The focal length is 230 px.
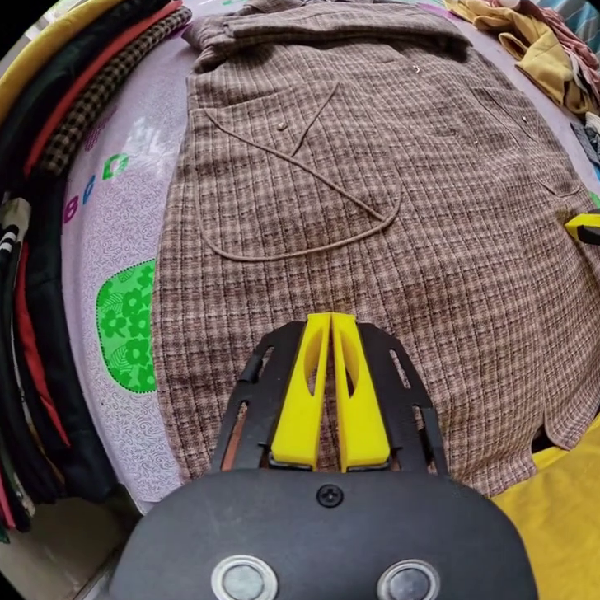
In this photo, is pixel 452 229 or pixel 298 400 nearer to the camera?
pixel 298 400

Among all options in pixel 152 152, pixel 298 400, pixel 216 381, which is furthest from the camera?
pixel 152 152

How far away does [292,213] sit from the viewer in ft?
0.520

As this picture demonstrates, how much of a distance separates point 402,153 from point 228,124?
0.159 metres

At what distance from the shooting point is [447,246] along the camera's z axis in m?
0.146

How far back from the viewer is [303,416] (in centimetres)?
6.9

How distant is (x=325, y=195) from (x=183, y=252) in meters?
0.111

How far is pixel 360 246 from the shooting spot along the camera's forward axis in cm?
15.6

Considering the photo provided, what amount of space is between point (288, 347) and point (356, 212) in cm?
11.1

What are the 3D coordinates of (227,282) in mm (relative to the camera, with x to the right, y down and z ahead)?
(-51, -13, 159)

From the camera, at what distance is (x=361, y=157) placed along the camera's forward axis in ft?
0.529

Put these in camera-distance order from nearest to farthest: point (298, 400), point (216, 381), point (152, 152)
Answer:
point (298, 400) → point (216, 381) → point (152, 152)

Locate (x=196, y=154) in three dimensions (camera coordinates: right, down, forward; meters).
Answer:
(-0.092, -0.127, 0.171)

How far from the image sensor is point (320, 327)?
0.109m

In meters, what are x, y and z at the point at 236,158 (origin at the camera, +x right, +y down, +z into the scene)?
(-0.055, -0.118, 0.173)

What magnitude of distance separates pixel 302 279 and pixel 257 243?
0.042 m

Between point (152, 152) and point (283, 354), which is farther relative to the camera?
point (152, 152)

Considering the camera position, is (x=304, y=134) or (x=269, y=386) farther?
(x=304, y=134)

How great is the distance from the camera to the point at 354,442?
0.060 meters

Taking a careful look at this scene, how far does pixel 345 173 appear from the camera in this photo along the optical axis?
0.159 meters

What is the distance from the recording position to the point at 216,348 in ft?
0.485

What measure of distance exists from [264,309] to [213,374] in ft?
0.183

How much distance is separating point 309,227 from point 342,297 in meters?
0.054
